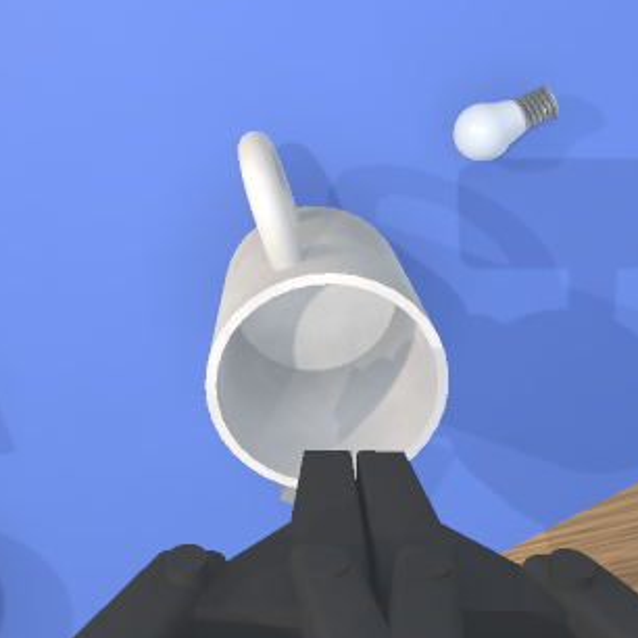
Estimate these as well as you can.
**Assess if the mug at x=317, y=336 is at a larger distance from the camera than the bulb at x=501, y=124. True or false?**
true

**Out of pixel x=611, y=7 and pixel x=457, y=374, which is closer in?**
pixel x=611, y=7

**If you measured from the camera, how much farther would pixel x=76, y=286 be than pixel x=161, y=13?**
around 3.7 cm

